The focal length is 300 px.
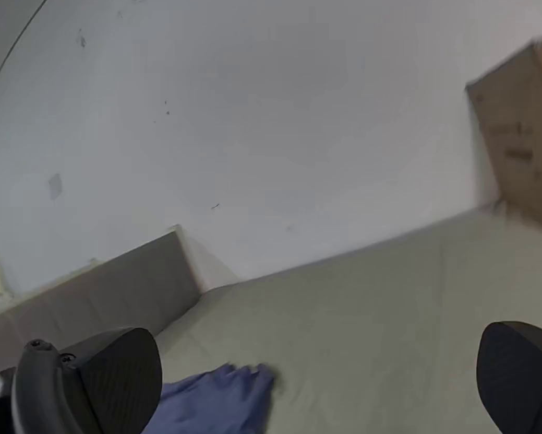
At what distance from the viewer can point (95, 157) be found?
1705 mm

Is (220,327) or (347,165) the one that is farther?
(347,165)

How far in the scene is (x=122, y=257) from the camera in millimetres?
1157

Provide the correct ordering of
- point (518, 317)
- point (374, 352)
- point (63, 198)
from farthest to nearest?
point (63, 198), point (374, 352), point (518, 317)

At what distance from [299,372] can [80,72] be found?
216.9cm

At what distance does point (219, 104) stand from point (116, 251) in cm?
117.1

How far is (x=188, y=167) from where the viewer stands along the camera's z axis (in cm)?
146.4

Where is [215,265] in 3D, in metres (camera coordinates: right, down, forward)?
(-0.294, 0.251, 1.536)

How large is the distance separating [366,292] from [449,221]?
0.533 meters

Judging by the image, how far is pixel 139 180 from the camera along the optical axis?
1.599m

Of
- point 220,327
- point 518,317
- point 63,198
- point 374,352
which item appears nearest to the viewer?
point 518,317

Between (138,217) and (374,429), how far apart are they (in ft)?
5.335

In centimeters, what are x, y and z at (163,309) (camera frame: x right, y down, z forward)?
(-48.6, 41.3, 125.1)

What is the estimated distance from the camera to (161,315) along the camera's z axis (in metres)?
1.228

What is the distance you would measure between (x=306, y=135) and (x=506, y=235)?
868mm

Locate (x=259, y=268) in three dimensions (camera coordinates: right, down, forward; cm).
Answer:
(-5.9, 25.3, 144.8)

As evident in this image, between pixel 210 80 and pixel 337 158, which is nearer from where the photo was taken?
pixel 337 158

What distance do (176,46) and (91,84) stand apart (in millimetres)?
740

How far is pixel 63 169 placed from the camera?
186.5cm

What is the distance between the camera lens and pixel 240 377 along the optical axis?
598 millimetres

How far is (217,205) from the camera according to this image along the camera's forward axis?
145.3 cm

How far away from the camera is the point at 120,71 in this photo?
4.931 feet

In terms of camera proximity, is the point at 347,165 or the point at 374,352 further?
the point at 347,165
